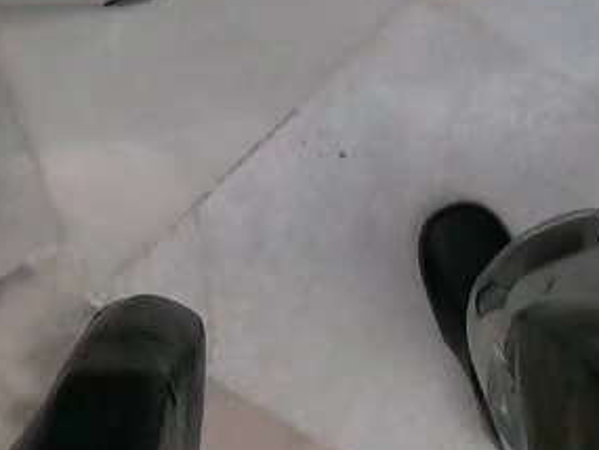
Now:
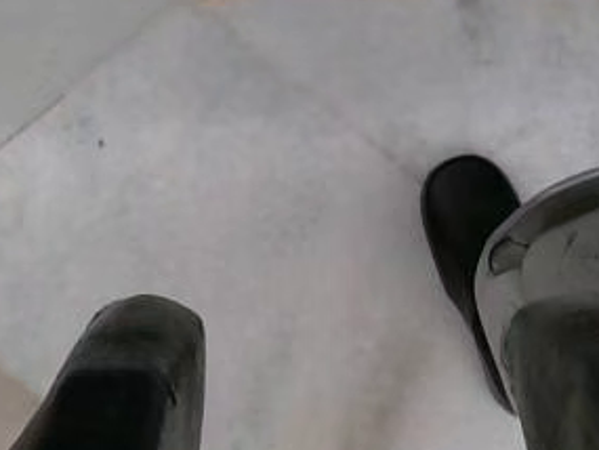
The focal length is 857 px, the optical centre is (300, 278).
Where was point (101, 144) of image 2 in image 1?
[342, 155]
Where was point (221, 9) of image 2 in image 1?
[463, 0]
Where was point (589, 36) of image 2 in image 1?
out of view
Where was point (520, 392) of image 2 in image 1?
on the gripper
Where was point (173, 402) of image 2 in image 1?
on the gripper
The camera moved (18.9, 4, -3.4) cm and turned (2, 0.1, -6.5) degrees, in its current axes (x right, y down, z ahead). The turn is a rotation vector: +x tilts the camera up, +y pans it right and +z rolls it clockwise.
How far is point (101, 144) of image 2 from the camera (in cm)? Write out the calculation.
In image 1: (342, 155)
Lens distortion: small
Without the rotation = (342, 155) rotated by (-2, -0.1, 6.5) degrees = (352, 191)
Disparity in x = 352 - 101 = 251 px
Pixels from centre = 352 - 300 = 52 px
Depth = (focal length * move right - pixels from centre * move ahead) / disparity = (857 * 18.9 - 52 * (-3.4)) / 251 = (16197.3 - (-176.8)) / 251 = 16374.1 / 251 = 65.2 cm
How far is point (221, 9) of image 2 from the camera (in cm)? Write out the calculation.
In image 1: (463, 0)
Lens distortion: small
Without the rotation = (463, 0) rotated by (-2, -0.1, 6.5) degrees = (488, 53)
Disparity in x = 488 - 221 = 267 px
Pixels from centre = 488 - 300 = 188 px
Depth = (focal length * move right - pixels from centre * move ahead) / disparity = (857 * 18.9 - 188 * (-3.4)) / 267 = (16197.3 - (-639.2)) / 267 = 16836.5 / 267 = 63.1 cm
